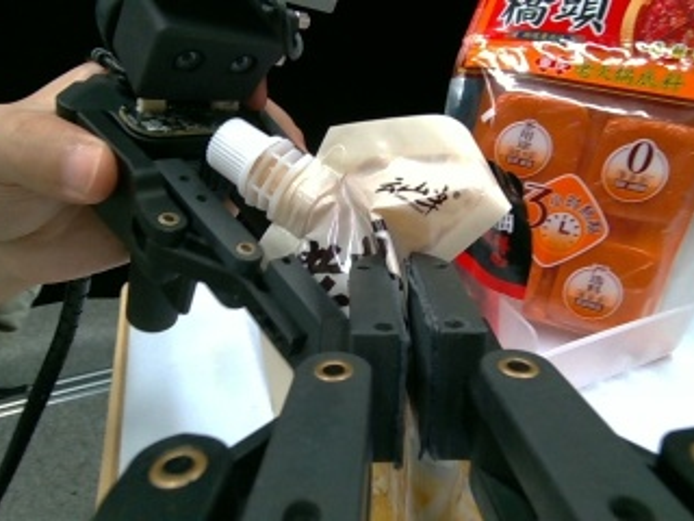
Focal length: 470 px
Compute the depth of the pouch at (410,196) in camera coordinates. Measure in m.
Looks like 0.109 m.

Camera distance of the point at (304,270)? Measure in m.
The camera is 0.122 m from the point at (304,270).

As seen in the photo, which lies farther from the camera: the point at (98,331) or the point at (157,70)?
The point at (98,331) is more distant.

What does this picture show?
A black gripper is holding a clear and cream pouch with a white screw cap, next to an orange and red package.

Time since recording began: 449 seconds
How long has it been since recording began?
It has been 449 seconds since recording began.

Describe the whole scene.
Black gripper jaws are closed around a pouch with a ribbed white cap, and a person's hand is holding another black device at the left. On the right, an orange and red package with Chinese writing stands in a whitish, see-through container. There is a white surface below and a dark background behind.

